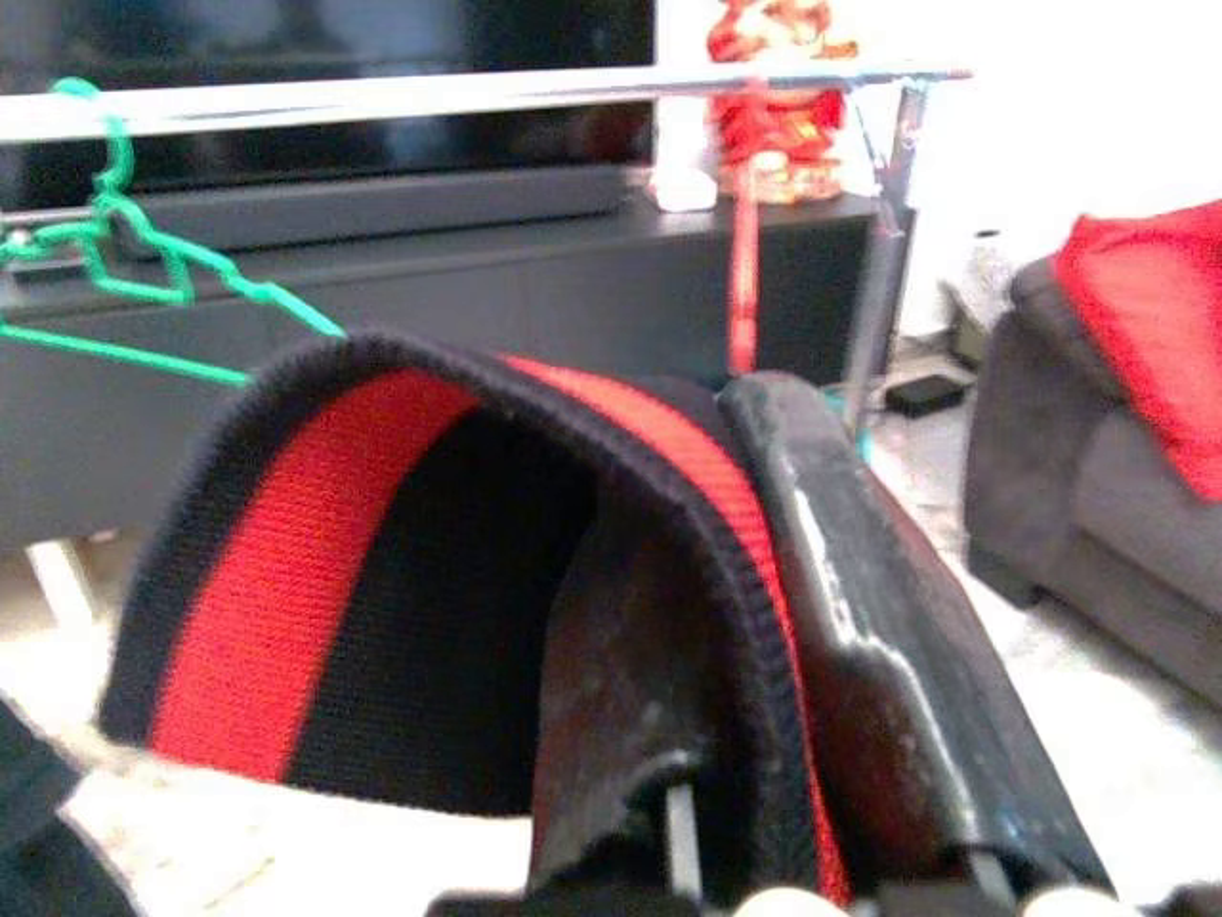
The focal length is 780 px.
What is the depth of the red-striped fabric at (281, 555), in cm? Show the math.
Physical span ≈ 1.2 cm
Endpoints: (235, 531), (350, 591)
Span in pixels = √((350 − 235)² + (591 − 531)²) = 130 px
Distance = focal length × physical span ÷ span in pixels = 780 × 1.2 ÷ 130 = 7.2 cm
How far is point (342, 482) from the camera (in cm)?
7.4
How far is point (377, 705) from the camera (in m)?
0.082
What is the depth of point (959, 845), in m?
0.063
